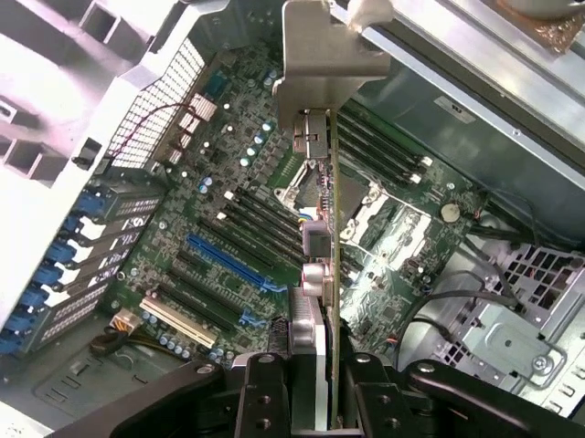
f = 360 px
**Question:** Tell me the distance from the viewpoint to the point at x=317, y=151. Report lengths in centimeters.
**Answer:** Around 12.1 cm

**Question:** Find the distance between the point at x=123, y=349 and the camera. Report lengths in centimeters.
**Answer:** Around 34.7 cm

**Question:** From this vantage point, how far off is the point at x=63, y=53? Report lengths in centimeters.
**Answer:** Around 36.1 cm

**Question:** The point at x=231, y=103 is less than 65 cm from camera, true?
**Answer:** Yes

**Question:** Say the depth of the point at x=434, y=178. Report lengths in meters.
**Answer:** Around 0.367 m

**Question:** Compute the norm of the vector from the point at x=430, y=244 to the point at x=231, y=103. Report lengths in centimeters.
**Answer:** Around 24.9 cm

